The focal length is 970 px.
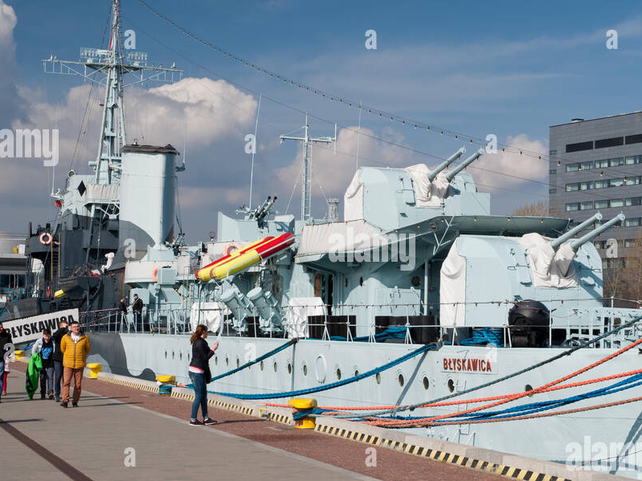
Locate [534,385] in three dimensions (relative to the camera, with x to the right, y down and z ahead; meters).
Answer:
(4.15, 2.81, 18.52)

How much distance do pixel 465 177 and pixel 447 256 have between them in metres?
4.67

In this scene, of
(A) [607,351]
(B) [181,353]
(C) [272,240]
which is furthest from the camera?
(B) [181,353]

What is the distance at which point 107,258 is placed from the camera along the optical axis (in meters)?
52.9

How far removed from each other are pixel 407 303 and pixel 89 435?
9.74 m

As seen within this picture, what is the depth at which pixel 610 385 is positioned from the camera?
17.2m

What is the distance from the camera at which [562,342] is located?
1967cm

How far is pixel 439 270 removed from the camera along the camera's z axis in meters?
25.6

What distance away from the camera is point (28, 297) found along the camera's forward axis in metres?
57.7

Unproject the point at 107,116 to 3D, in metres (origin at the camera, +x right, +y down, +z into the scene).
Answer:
(-12.81, -7.45, 59.31)

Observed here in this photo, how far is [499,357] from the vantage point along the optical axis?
63.3ft

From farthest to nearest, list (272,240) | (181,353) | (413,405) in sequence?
(181,353) > (272,240) > (413,405)

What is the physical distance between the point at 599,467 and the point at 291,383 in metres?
12.2

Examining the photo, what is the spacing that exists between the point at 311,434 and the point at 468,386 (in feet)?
14.6

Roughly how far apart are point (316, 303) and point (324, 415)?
11.5 meters

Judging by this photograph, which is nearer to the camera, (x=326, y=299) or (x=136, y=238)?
(x=326, y=299)

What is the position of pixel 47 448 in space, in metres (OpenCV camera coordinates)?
(-4.13, 3.14, 14.68)

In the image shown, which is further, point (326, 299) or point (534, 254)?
point (326, 299)

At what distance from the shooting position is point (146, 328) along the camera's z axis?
43.6 meters

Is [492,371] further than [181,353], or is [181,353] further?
[181,353]

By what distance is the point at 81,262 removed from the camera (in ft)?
178

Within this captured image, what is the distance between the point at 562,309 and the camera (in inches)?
845

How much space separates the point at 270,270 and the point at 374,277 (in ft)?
23.2
